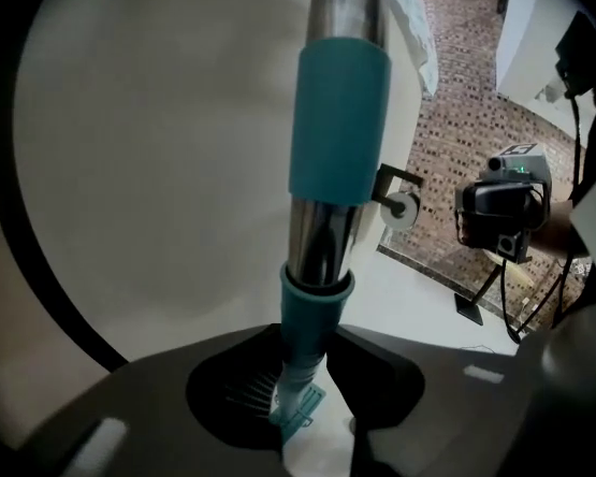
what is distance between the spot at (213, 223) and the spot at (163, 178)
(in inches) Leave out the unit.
2.0
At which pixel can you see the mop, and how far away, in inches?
(338, 112), 1.4 inches
